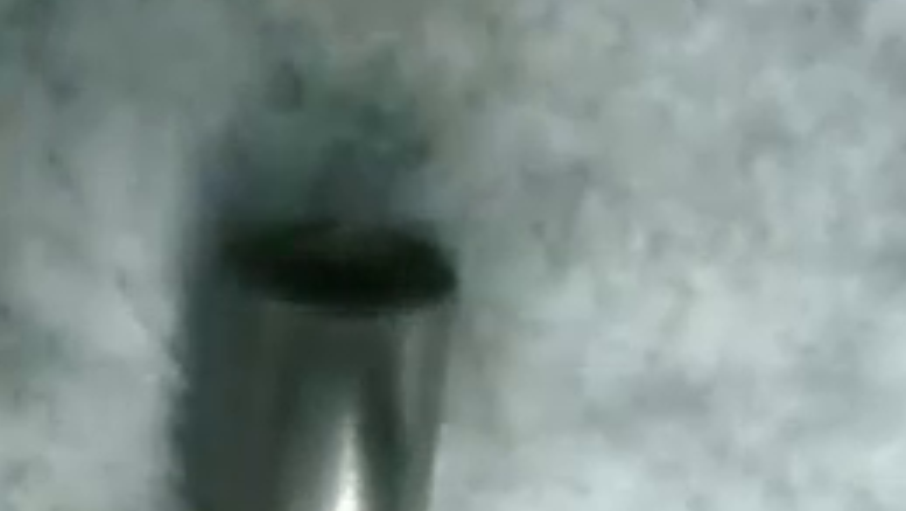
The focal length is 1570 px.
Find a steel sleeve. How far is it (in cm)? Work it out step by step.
Location: (323, 421)
Edge pixels: (175, 433), (431, 466)
Span in pixels = √((431 - 175)² + (466 - 433)²) = 258 px
True span ≈ 2.1 cm
Distance = focal length × true span / span in pixels = 1570 × 2.1 / 258 = 12.8 cm
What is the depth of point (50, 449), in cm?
13.2
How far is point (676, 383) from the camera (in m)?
0.127
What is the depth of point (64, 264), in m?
0.126
